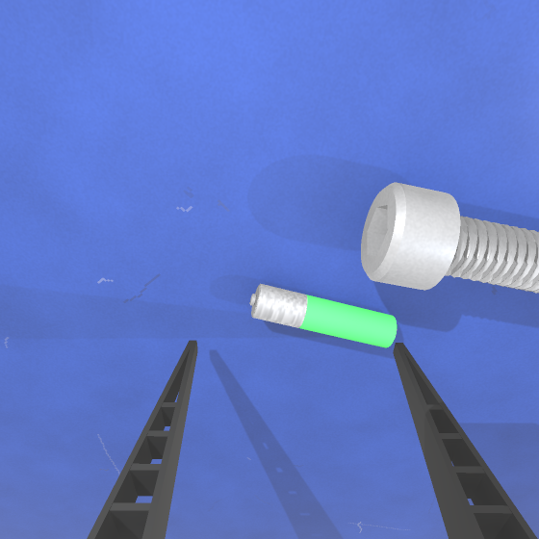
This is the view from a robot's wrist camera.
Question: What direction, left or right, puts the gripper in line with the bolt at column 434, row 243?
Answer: right

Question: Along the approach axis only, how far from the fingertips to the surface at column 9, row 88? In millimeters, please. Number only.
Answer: 8

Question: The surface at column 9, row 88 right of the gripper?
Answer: Nope.

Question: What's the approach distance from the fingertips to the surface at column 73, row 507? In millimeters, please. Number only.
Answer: 8

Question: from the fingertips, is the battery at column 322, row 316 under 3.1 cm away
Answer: Yep.

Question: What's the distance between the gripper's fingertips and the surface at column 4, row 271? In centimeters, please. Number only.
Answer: 9.3

